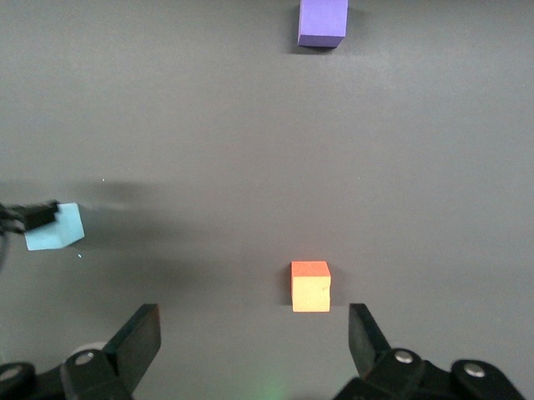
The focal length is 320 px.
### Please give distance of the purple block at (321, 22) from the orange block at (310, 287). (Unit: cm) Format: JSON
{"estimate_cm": 39.4}

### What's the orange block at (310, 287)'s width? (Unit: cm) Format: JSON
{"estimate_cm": 6.3}

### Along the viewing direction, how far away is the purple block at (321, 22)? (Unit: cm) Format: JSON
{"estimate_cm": 43.7}

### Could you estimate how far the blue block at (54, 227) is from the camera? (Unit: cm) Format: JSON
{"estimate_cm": 50.8}

